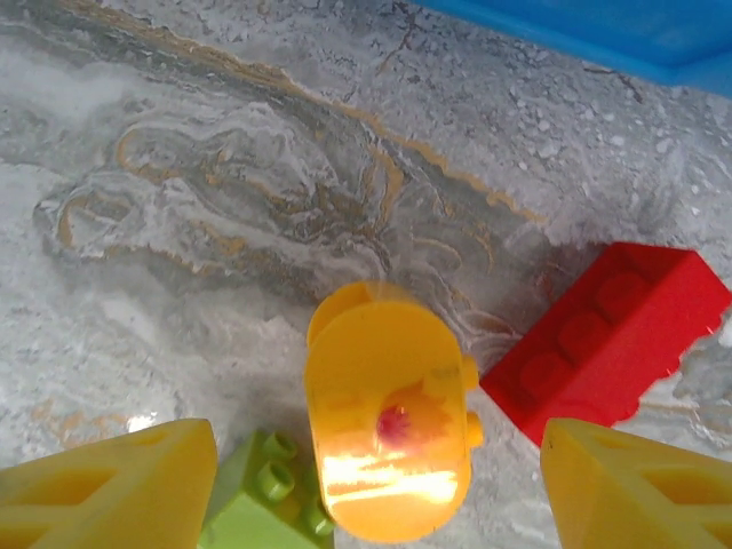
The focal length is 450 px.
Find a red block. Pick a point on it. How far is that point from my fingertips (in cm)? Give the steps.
Where the fingertips would meet: pixel (377, 444), depth ≈ 9.3 cm
Red block: pixel (615, 334), depth ≈ 11.2 cm
Ahead = object depth − fingertip depth = 11.2 − 9.3 = 1.9 cm
Right of the fingertips ≈ 6.0 cm
Down from the fingertips ≈ -2.0 cm
Total distance = √(ahead² + right² + down²) = √(1.9² + 6.0² + (-2.0)²) = 6.6 cm
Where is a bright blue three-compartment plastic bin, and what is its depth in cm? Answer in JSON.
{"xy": [675, 42], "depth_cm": 9.0}
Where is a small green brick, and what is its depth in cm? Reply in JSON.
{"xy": [265, 506], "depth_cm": 10.9}
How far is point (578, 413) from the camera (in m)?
0.11
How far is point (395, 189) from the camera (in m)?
0.13
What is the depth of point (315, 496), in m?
0.12
